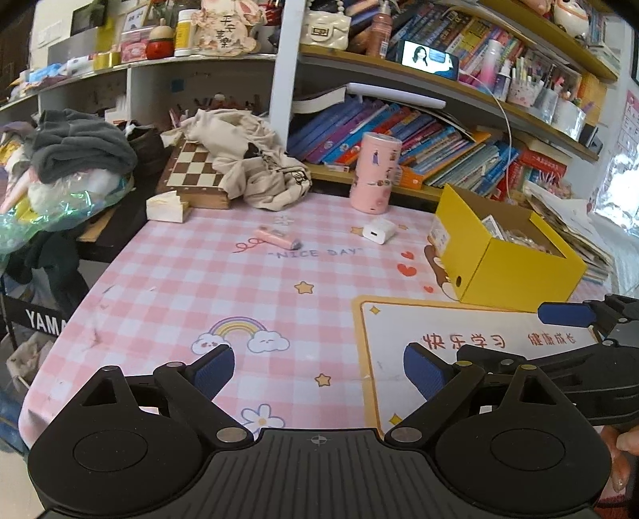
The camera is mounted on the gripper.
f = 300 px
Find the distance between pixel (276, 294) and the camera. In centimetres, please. 37.9
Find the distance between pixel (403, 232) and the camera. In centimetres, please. 57.5
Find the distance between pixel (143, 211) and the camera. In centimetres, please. 47.1
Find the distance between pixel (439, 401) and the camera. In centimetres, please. 7.3
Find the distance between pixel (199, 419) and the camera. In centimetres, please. 6.4
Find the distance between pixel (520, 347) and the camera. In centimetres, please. 36.0
